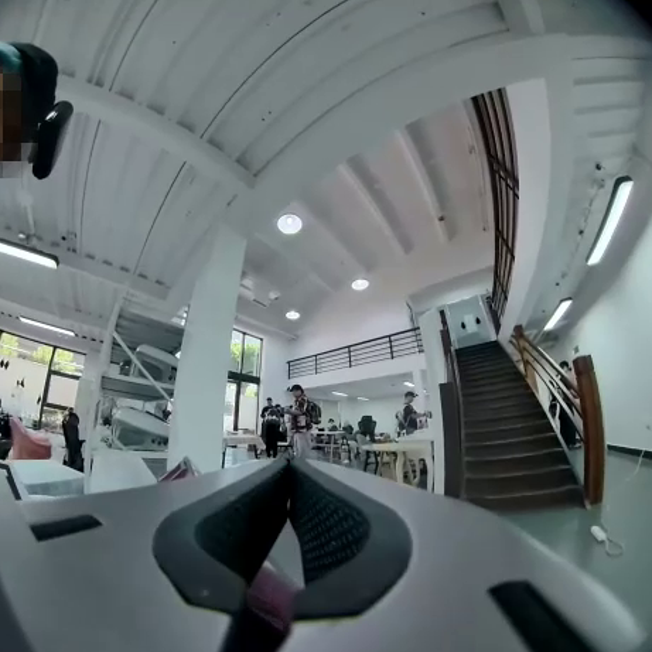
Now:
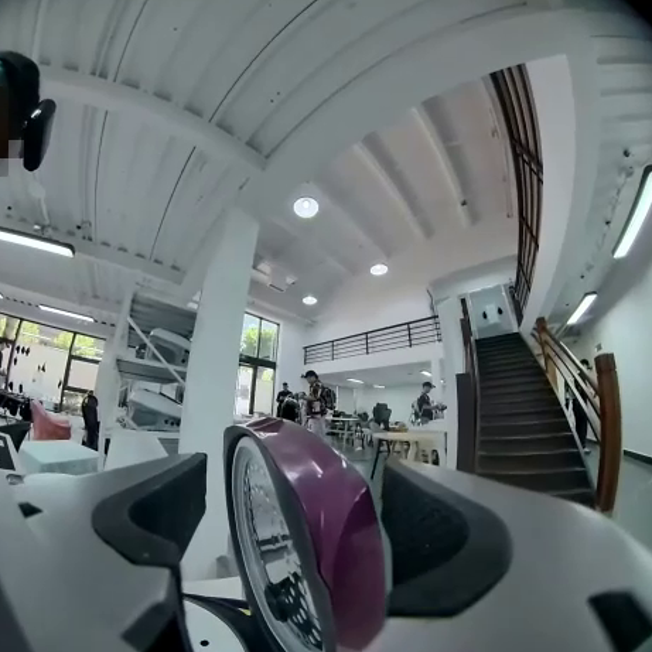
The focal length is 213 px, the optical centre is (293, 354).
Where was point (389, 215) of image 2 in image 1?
[369, 232]
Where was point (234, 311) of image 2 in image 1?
[222, 327]
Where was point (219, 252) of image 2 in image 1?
[207, 268]
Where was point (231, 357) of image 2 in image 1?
[220, 373]
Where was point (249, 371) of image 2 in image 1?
[233, 387]
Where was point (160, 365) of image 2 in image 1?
[146, 382]
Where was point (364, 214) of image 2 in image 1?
[345, 231]
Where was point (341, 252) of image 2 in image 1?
[323, 268]
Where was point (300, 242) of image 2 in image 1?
[282, 258]
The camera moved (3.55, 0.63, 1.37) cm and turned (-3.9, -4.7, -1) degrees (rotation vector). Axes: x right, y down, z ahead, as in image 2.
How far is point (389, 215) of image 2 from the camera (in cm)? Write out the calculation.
In image 1: (369, 232)
Lens distortion: too large to triangulate
Estimated depth ≈ 527.3 cm
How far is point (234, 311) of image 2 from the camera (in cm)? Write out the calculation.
In image 1: (222, 327)
Lens distortion: small
With the camera's turn undone = (222, 327) rotated by (3.9, 4.7, 1) degrees = (241, 312)
Parallax in x = 241 - 234 = 7 px, too small to triangulate
Estimated depth ≈ 131.4 cm
